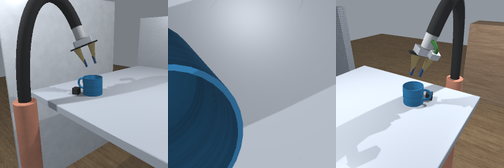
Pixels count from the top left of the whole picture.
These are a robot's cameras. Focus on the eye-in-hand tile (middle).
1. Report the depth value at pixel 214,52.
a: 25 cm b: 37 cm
a
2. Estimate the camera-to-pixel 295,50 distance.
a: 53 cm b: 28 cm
b
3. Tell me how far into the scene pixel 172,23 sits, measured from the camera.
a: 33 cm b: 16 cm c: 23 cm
c
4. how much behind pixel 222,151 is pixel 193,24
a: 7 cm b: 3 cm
b
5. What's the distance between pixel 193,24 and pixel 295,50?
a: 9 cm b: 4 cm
a
